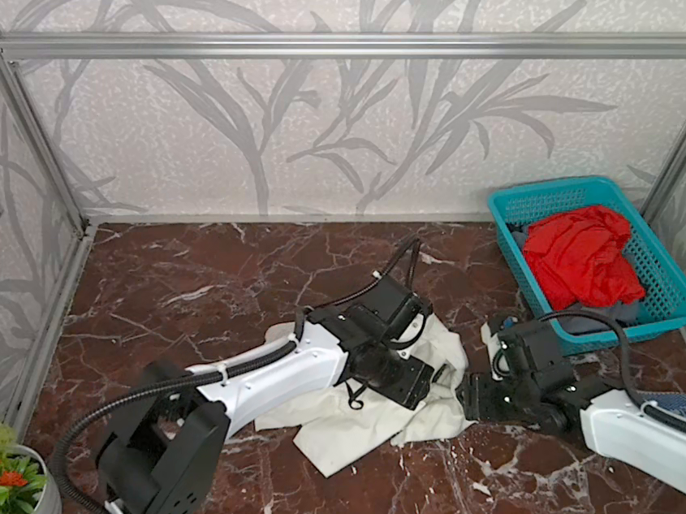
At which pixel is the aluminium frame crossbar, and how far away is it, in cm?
(681, 46), 97.4 cm
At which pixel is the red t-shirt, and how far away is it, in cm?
(575, 259), 103.1 cm
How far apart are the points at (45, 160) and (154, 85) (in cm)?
26.4
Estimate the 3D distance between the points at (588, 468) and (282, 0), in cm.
86.3
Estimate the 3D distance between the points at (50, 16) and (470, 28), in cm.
67.3
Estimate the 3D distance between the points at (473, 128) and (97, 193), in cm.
76.7
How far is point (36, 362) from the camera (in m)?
1.07
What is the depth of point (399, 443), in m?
0.92
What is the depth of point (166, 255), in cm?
118.1
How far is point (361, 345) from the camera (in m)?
0.65
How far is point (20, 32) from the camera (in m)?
0.96
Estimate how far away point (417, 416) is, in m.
0.93
